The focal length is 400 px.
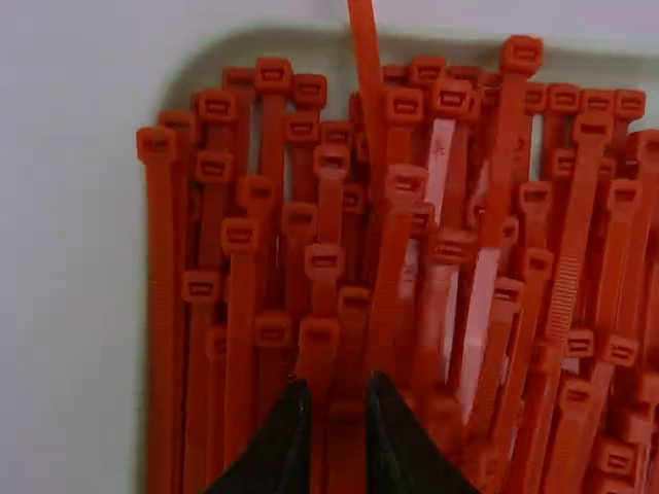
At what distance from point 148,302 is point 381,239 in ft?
0.201

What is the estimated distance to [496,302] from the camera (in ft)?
0.334

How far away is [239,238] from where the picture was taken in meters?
0.094

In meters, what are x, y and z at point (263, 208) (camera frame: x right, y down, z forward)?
(-0.019, -0.011, 0.100)

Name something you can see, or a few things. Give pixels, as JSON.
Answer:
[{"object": "tie heads", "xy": [331, 167]}]

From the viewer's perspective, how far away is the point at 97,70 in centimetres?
11.0

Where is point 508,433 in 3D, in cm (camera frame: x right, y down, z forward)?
(4.5, 4.8, 10.5)

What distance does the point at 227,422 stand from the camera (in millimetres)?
97

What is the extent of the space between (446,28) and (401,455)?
0.107 metres

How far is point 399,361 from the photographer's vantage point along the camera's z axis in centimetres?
9.9

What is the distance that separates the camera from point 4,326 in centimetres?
10.8

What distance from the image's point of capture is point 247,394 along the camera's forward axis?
98 mm

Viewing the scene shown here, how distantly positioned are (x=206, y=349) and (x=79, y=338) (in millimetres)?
39

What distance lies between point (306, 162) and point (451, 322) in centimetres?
5.5

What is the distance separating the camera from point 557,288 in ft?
0.347
